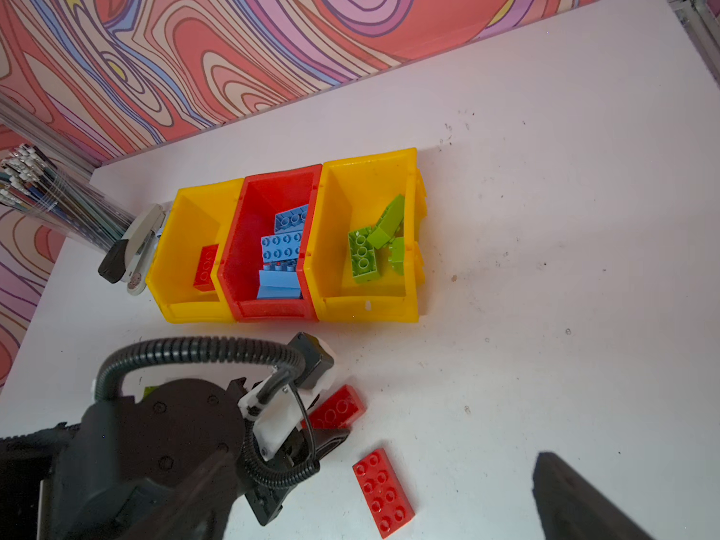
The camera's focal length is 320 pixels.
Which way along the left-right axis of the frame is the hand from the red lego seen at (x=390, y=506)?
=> left
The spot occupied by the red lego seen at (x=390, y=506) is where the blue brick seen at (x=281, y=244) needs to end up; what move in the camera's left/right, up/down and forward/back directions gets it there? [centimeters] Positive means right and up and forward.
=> [13.8, -24.1, -12.2]
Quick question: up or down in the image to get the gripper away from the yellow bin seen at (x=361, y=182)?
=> down
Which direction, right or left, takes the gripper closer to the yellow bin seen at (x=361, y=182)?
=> left
